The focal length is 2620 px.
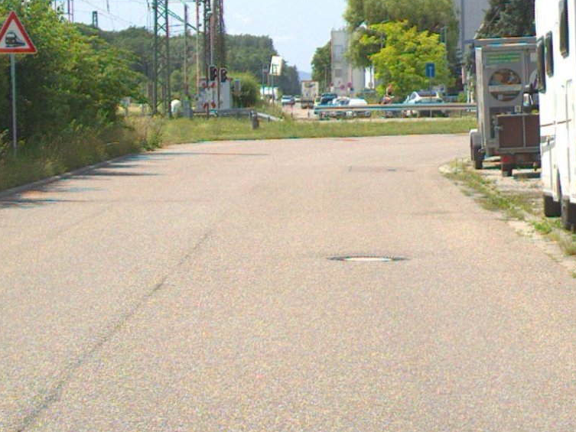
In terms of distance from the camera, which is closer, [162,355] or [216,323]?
[162,355]

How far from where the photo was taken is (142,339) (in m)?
16.3

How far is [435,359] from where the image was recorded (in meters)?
14.9

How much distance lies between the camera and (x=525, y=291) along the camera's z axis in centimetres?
2015

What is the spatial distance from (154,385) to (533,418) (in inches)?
90.7

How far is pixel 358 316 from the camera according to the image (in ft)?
58.8

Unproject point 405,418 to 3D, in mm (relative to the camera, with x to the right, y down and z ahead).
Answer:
(552, 945, 12335)

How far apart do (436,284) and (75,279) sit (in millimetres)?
2971

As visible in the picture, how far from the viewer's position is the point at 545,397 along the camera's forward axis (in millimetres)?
13090

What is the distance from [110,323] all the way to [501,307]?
2903 mm

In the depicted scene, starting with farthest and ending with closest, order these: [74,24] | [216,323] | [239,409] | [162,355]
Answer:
[74,24]
[216,323]
[162,355]
[239,409]

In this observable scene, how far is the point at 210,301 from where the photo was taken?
749 inches

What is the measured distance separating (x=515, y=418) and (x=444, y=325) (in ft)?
16.1

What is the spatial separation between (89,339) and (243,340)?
0.95 meters

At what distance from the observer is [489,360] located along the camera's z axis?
1496cm

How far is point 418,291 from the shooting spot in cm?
1984

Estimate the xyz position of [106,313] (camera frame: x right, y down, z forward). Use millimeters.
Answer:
(-1250, 665, 18172)

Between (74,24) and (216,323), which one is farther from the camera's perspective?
(74,24)

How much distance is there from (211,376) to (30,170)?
25.4 meters

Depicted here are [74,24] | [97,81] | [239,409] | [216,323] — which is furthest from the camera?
[97,81]

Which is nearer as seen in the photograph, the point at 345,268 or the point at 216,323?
the point at 216,323

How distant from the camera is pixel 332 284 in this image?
20669mm

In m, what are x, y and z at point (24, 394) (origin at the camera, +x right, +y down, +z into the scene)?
(-1.33, 0.89, 13.31)
